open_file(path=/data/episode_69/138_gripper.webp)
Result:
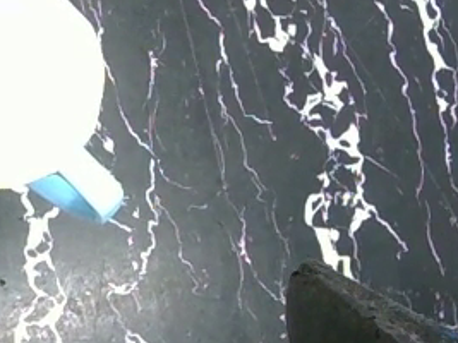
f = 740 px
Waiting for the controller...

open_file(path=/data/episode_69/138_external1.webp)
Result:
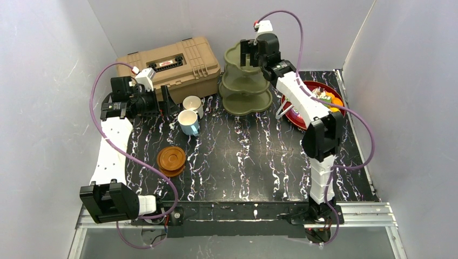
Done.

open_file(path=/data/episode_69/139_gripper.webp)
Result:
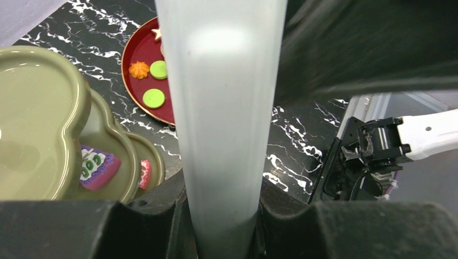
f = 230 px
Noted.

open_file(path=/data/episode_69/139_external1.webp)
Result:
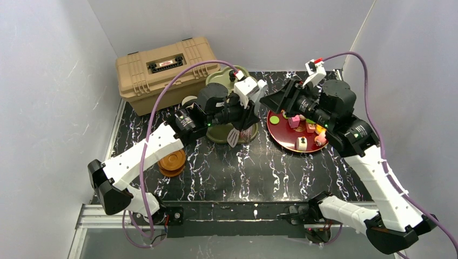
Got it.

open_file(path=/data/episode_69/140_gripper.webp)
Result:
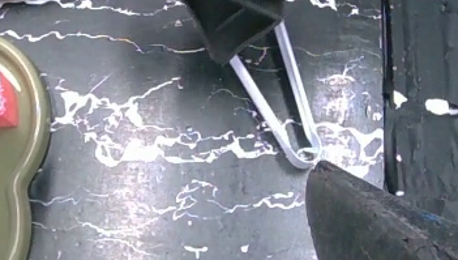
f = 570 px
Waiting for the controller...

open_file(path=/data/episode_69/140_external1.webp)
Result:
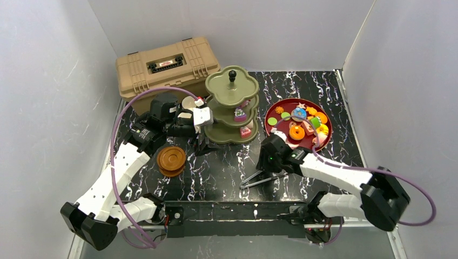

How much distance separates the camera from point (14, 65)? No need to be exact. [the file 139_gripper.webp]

223 mm

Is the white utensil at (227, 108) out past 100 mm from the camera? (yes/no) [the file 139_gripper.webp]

no

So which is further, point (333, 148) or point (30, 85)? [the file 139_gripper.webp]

point (333, 148)

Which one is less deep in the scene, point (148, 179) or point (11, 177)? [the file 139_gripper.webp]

point (11, 177)

